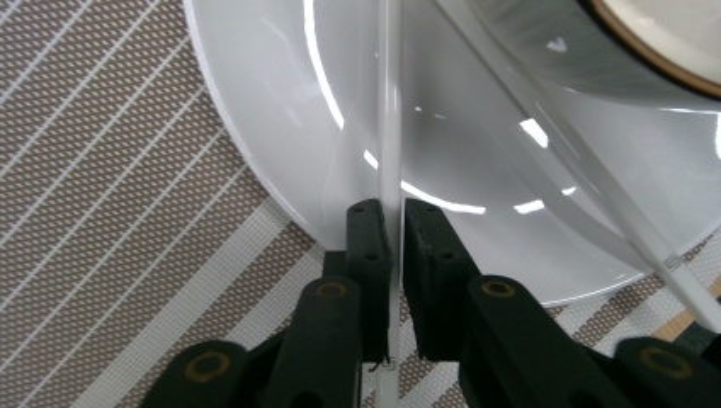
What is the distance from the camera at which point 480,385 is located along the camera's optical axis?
2.52 inches

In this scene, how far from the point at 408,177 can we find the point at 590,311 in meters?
0.096

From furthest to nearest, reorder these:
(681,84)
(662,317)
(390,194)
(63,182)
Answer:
(662,317), (63,182), (390,194), (681,84)

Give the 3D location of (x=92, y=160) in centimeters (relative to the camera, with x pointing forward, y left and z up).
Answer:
(11.6, 8.4, 1.4)

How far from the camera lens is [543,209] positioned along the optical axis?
0.128 m

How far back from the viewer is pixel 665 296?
0.491 ft

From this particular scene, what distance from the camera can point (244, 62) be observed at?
4.07 inches

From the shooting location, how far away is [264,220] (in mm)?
125

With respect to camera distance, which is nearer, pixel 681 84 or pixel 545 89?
pixel 681 84

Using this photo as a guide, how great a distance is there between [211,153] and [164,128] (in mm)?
16

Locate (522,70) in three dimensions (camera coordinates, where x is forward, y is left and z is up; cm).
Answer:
(9.5, -4.2, 3.5)

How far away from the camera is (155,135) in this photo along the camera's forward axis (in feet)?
0.382

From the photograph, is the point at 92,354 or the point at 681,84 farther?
the point at 92,354

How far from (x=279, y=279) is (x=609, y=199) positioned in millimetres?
119

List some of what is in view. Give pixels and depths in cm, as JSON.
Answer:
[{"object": "chopstick", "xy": [390, 128], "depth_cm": 9.4}, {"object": "bowl", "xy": [672, 43], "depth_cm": 10.0}]

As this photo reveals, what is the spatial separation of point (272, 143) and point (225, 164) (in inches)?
0.91

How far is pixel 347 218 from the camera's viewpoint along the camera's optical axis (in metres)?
0.091

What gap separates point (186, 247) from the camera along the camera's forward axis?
4.88 inches
